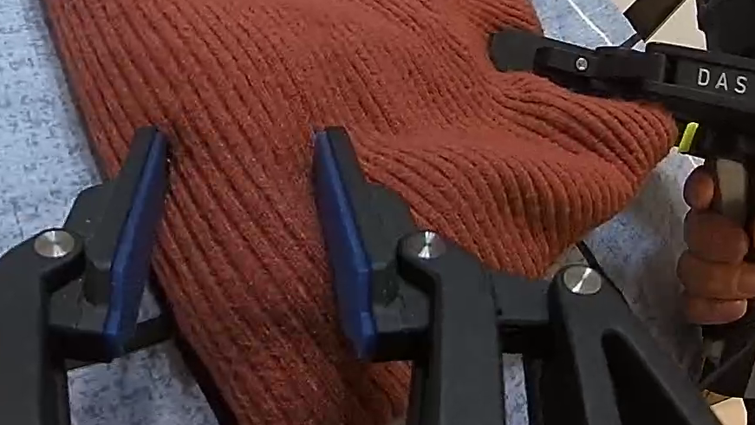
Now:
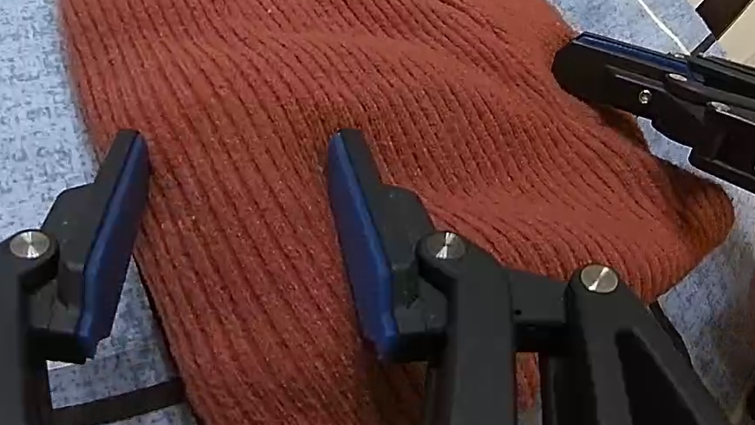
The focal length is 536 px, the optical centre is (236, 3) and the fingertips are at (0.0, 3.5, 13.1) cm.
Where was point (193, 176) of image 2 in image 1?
[166, 117]
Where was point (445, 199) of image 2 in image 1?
[391, 139]
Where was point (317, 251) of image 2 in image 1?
[286, 186]
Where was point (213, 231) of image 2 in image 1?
[190, 167]
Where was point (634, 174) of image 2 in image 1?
[557, 135]
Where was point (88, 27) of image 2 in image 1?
out of view
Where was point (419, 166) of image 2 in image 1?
[364, 112]
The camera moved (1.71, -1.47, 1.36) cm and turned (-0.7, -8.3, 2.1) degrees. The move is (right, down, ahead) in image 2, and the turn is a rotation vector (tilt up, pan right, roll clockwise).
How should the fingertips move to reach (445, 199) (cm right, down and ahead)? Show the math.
Same point in image 1: (391, 139)
Lens distortion: too large to triangulate
Estimated depth ≈ 12.6 cm
Right of the camera ≈ 5.5 cm
Down from the camera ≈ 5.1 cm
From the fingertips = (right, down, depth) − fingertips = (5.5, 5.1, 12.6) − (0.0, 3.5, 13.1) = (5.5, 1.6, -0.5) cm
Between the fingers? no
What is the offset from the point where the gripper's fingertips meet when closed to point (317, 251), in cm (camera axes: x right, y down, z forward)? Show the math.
Same point in image 1: (286, 186)
Lens distortion: too large to triangulate
Estimated depth ≈ 11.1 cm
Right of the camera ≈ 1.8 cm
Down from the camera ≈ 5.6 cm
From the fingertips = (right, down, depth) − fingertips = (1.8, 5.6, 11.1) − (0.0, 3.5, 13.1) = (1.8, 2.1, -2.0) cm
Between the fingers? maybe
